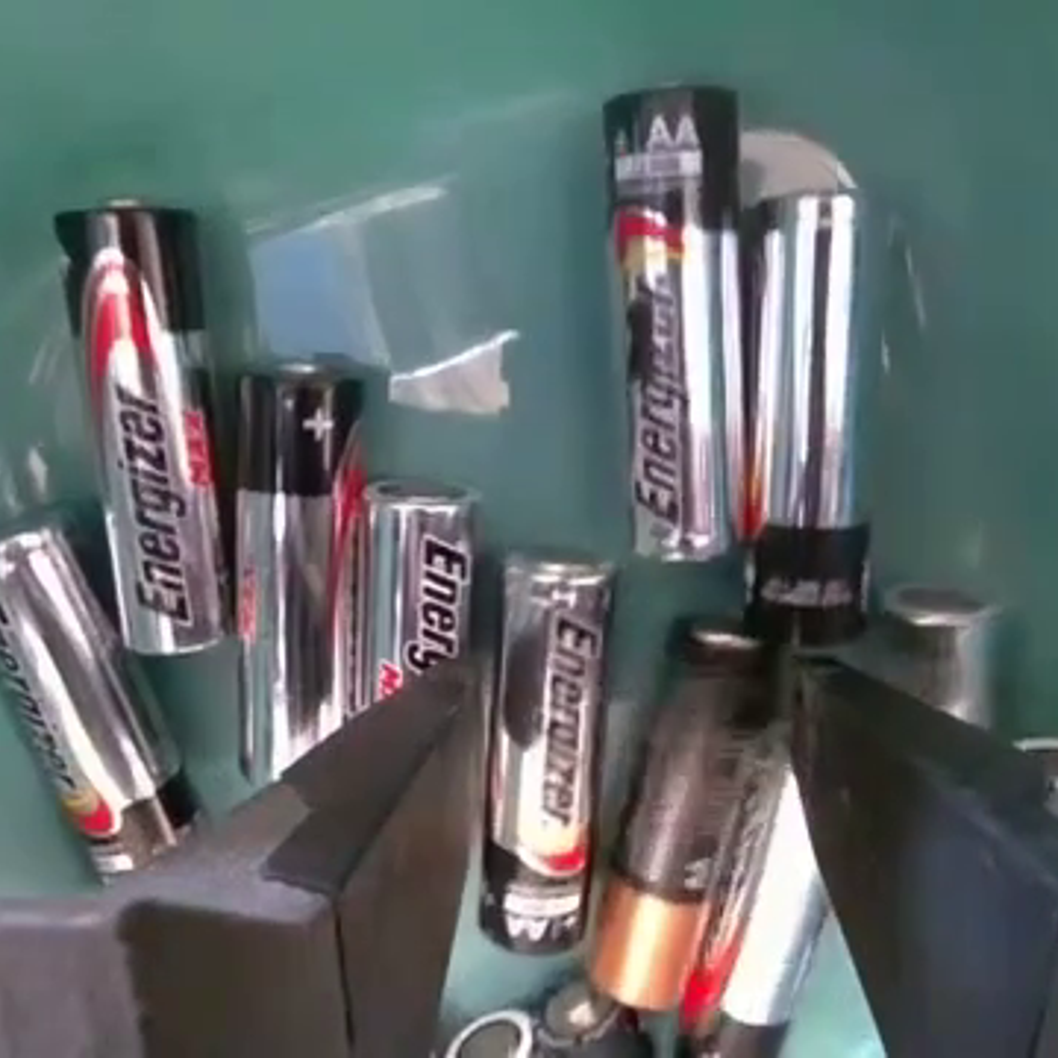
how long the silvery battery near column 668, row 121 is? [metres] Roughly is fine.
0.05 metres

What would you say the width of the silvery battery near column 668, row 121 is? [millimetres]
12 millimetres

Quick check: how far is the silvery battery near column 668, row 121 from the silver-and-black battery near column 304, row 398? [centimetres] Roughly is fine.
5 centimetres

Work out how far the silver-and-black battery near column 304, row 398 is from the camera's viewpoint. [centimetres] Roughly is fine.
10 centimetres

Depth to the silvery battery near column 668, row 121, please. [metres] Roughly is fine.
0.09 metres

